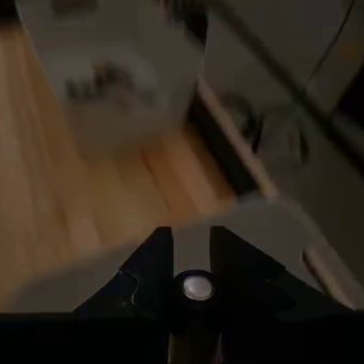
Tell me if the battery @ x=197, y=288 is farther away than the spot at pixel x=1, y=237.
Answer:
no
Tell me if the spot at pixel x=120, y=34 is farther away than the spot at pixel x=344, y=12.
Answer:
no
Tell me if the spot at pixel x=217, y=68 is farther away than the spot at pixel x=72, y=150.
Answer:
yes
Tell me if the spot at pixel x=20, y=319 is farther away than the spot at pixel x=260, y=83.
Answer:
no
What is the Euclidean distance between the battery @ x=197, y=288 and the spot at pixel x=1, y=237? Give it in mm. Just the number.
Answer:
248
